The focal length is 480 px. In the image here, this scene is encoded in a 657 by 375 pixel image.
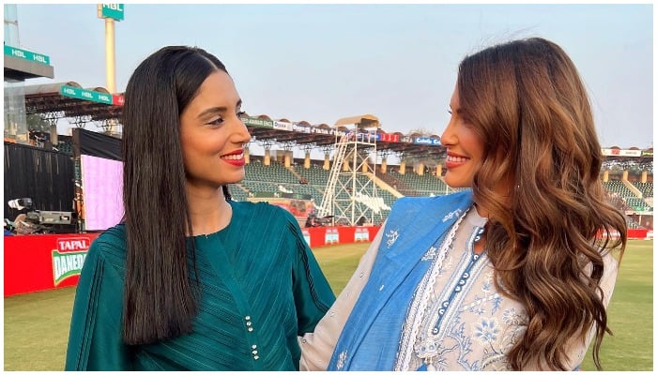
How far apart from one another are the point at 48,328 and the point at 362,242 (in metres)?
15.8

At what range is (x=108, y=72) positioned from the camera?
28688 mm

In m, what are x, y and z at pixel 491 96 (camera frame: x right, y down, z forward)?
(0.39, -0.22, 1.14)

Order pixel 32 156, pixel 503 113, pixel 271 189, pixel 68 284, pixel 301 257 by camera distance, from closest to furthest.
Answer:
pixel 503 113 → pixel 301 257 → pixel 68 284 → pixel 32 156 → pixel 271 189

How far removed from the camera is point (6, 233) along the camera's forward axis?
30.4 feet

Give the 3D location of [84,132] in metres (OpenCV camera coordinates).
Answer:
(-5.04, -1.14, 9.85)

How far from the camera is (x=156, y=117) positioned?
128 cm

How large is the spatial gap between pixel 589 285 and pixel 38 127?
1138 inches

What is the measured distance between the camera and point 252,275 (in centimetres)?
141

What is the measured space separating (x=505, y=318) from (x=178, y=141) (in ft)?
3.11

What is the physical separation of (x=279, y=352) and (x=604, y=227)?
959 millimetres

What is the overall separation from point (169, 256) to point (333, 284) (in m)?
7.80

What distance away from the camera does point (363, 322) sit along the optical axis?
1268 millimetres

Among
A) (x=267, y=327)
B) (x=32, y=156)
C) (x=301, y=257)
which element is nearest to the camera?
(x=267, y=327)

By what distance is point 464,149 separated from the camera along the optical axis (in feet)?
3.99

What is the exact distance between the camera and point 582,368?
13.7 ft

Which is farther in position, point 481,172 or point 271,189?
point 271,189

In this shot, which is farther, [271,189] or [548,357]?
[271,189]

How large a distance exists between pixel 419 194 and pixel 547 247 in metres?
35.1

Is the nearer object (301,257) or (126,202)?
(126,202)

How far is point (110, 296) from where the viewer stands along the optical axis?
4.09 feet

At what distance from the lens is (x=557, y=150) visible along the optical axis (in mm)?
1186

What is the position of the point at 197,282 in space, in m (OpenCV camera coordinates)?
(-0.37, 0.27, 1.34)
